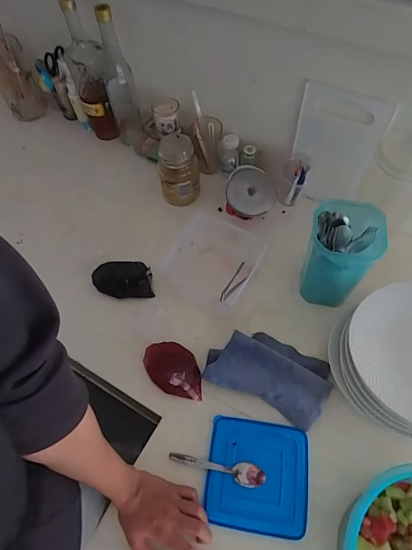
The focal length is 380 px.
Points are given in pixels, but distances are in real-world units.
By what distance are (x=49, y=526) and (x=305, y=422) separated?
0.351 meters

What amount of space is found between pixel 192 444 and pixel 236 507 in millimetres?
100

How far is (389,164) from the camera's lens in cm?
55.7

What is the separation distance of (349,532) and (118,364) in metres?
0.394

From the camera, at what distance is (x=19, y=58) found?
0.884m

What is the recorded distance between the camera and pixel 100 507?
1.683ft

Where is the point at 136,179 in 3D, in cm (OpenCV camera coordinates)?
(-15.7, -21.6, 85.2)

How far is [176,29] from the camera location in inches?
24.66

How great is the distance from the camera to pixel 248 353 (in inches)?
23.75

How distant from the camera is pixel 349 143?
0.641 m

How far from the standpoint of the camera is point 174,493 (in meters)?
0.514

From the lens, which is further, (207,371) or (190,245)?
(190,245)

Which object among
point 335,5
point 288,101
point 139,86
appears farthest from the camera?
point 139,86

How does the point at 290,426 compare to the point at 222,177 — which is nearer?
the point at 290,426

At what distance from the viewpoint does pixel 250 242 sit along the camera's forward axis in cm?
66.2

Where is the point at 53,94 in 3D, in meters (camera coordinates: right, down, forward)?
(-0.356, -0.423, 0.879)

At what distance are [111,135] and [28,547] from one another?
0.789m

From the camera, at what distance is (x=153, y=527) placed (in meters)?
0.484

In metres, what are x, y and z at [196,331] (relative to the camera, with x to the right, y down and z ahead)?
(-0.017, 0.099, 0.651)

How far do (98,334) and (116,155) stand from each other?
0.458 m

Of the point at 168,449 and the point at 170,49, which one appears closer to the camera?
the point at 168,449

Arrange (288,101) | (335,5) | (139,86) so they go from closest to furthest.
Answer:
(335,5)
(288,101)
(139,86)

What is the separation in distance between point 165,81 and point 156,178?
0.192 metres
